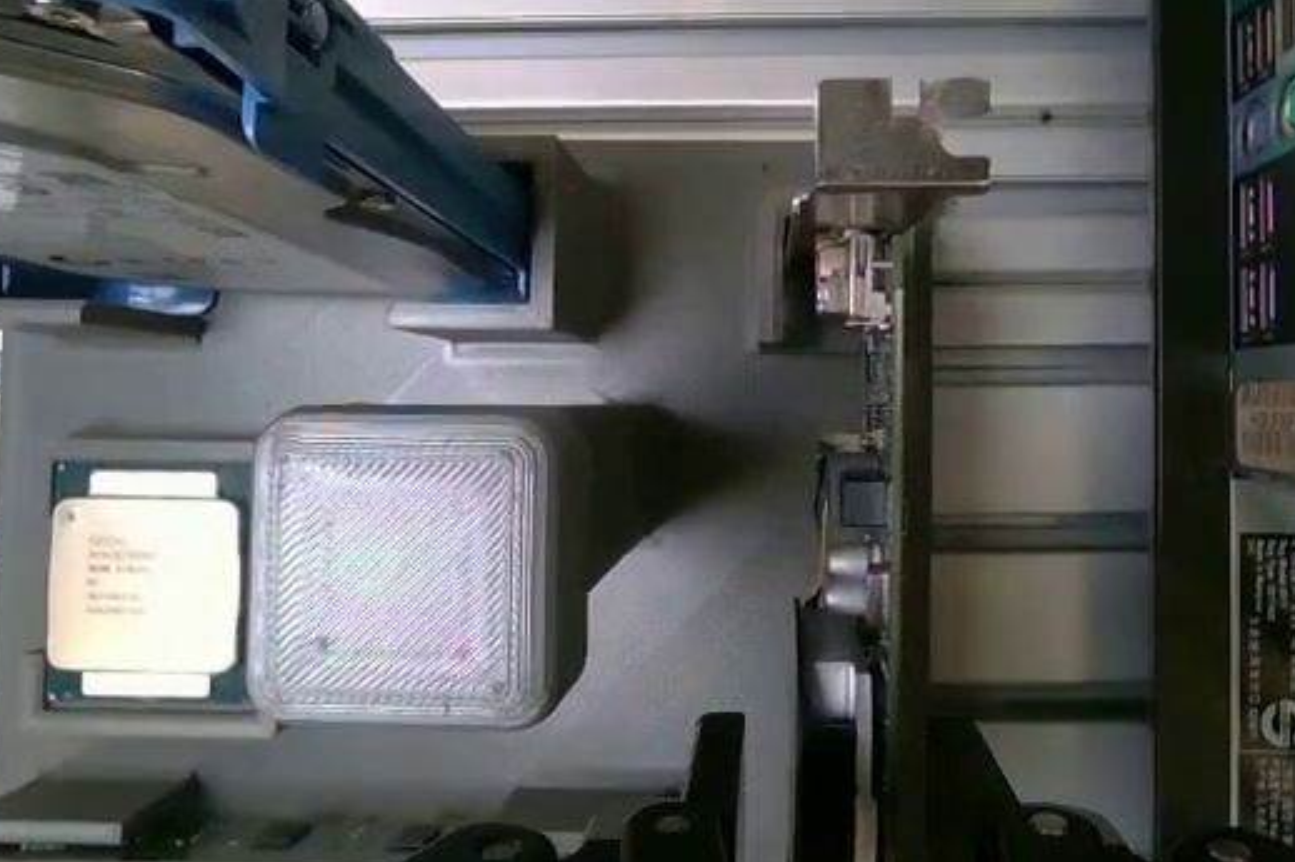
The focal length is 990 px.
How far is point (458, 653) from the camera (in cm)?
8.6
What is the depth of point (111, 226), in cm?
15.3
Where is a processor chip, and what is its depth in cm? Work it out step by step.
Pixel: (143, 590)
Endpoints: (145, 498), (145, 670)
Size in pixels = 670 − 498 = 172 px
Actual size ≈ 3.8 cm
Distance from the camera = focal length × actual size / size in pixels = 990 × 3.8 / 172 = 21.9 cm
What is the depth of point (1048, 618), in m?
0.229
